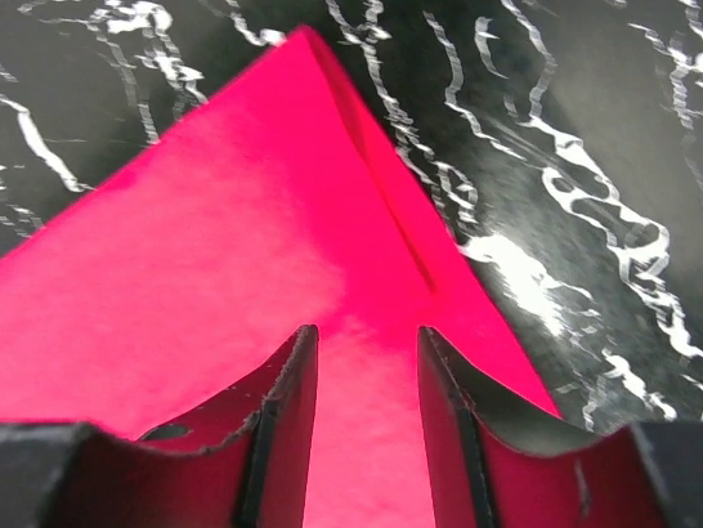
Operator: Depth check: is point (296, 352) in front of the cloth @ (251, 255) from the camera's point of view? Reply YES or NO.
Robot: YES
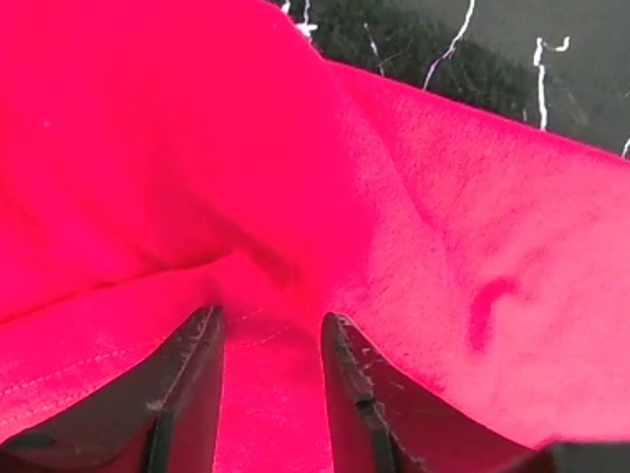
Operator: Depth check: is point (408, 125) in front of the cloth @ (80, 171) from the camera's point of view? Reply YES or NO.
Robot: NO
